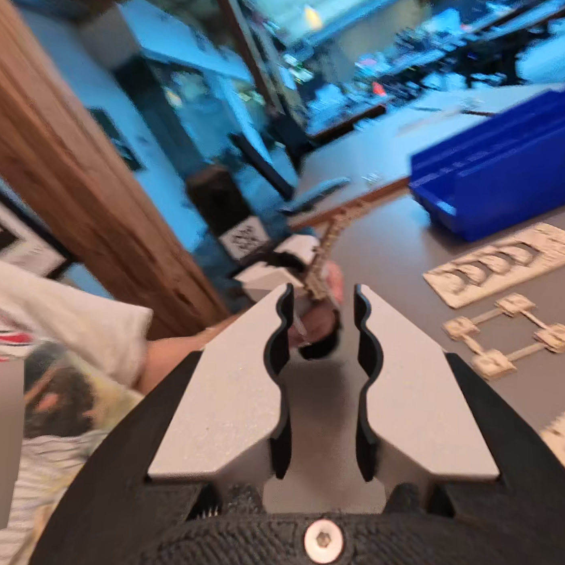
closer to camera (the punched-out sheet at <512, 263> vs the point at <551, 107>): The punched-out sheet at <512, 263>
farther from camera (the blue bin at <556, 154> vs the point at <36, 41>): The point at <36, 41>
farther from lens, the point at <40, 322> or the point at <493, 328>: The point at <40, 322>
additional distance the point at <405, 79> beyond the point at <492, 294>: 453.1 centimetres
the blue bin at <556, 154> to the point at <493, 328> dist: 24.5 centimetres
